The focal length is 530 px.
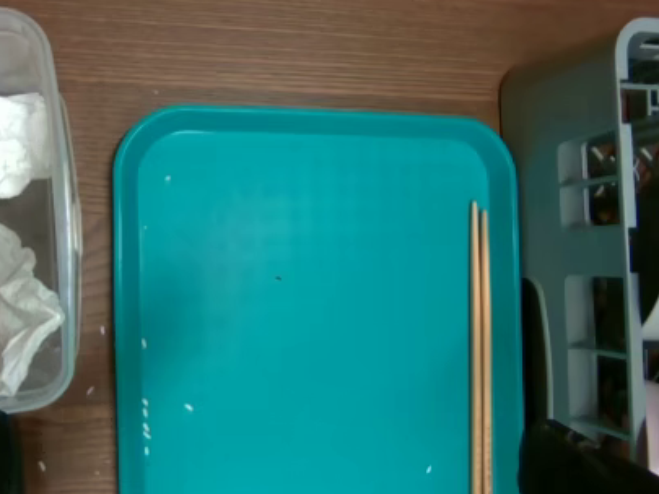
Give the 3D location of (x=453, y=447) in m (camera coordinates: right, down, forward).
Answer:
(0.095, 0.156, 0.420)

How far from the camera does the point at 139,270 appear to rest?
34.2 cm

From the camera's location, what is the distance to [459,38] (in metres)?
0.444

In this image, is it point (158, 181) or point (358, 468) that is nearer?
point (158, 181)

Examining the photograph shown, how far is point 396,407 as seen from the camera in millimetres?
405

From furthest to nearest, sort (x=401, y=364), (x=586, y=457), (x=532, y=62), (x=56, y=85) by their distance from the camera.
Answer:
(x=532, y=62)
(x=401, y=364)
(x=56, y=85)
(x=586, y=457)

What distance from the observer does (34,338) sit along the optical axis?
8.68 inches

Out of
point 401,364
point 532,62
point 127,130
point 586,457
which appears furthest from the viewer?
point 532,62

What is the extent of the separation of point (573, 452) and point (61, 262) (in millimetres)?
222

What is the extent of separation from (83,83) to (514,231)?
336 millimetres

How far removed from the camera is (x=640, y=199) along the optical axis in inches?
14.72

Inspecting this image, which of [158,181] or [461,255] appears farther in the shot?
[461,255]

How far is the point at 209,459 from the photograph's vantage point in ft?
1.158

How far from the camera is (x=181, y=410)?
1.141 ft

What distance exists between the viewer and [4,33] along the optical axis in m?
0.229

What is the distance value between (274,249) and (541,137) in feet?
0.719

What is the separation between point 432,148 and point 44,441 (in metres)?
0.347

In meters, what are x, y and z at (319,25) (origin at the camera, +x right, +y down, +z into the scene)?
(-0.008, -0.167, 0.400)

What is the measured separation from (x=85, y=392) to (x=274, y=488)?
0.484 ft

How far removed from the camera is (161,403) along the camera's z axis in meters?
0.344

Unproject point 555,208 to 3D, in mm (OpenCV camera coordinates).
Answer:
(164, -28, 407)

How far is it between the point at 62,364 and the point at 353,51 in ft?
1.004

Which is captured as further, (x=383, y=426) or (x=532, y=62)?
(x=532, y=62)
